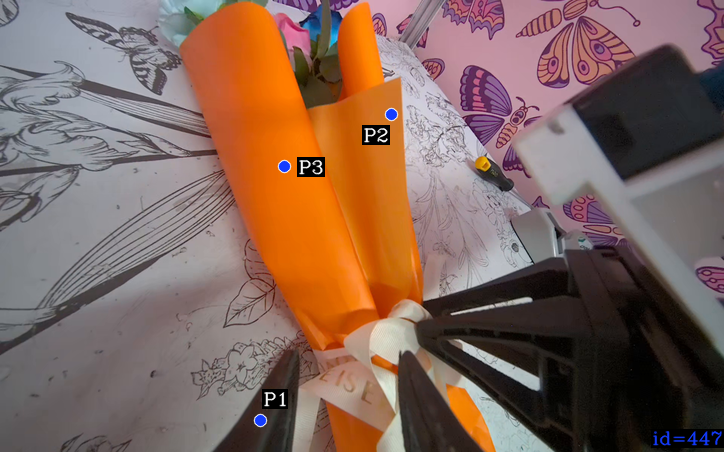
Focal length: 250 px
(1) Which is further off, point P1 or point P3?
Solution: point P3
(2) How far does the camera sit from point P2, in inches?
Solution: 5.5 inches
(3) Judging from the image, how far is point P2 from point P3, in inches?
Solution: 2.8 inches
